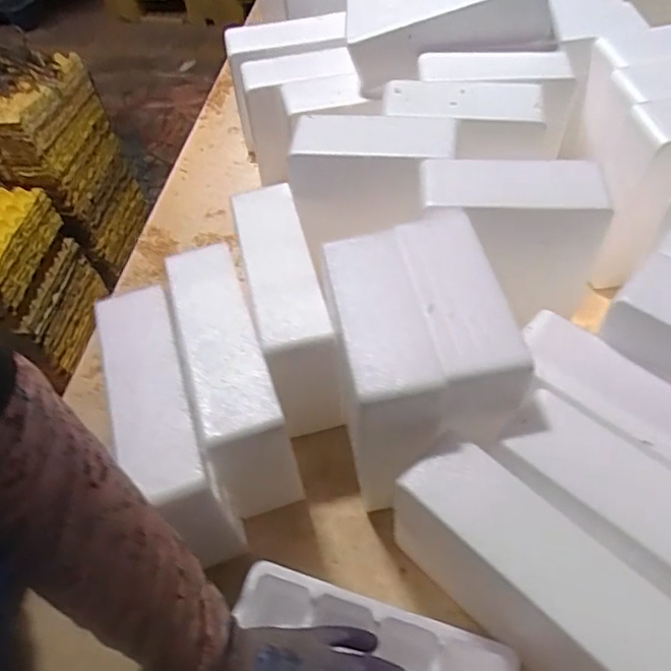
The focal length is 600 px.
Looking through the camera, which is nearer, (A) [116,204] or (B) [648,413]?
(B) [648,413]

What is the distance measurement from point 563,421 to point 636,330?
99mm

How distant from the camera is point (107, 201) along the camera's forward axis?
1.863 metres

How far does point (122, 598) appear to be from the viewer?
0.403 metres

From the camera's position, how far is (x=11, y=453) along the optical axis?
12.73 inches

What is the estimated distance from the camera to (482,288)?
52.1cm

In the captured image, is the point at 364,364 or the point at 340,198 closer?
the point at 364,364

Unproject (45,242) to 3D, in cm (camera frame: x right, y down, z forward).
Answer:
(-77.9, -25.0, 160.9)

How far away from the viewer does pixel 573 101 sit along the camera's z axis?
694 mm

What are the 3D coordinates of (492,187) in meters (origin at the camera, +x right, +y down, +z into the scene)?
(0.166, -0.156, 0.634)

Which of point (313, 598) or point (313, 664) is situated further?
point (313, 598)

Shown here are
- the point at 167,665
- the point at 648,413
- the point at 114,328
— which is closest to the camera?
the point at 167,665

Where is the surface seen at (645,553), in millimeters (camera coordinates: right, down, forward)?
(223, 157, 432)

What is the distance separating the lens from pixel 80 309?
66.50 inches

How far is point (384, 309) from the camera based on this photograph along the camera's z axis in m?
0.511

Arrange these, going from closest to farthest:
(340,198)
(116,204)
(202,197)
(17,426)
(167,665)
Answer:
1. (17,426)
2. (167,665)
3. (340,198)
4. (202,197)
5. (116,204)

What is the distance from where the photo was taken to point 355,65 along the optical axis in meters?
0.842

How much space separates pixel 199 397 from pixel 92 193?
1453 millimetres

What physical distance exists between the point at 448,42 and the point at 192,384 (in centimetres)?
54.2

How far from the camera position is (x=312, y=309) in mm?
597

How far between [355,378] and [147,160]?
2384 millimetres

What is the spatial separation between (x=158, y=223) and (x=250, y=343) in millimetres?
486

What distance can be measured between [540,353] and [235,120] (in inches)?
34.22
